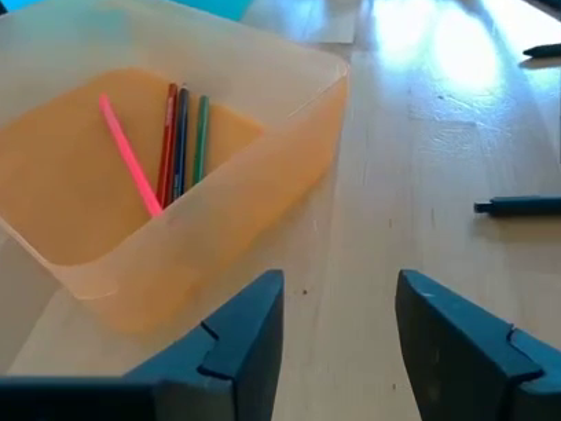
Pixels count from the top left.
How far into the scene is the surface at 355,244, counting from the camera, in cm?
24.7 cm
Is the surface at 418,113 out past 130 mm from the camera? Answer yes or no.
yes
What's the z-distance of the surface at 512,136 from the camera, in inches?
11.8 in
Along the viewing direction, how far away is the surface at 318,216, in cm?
26.3 cm
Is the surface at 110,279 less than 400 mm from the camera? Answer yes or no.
yes
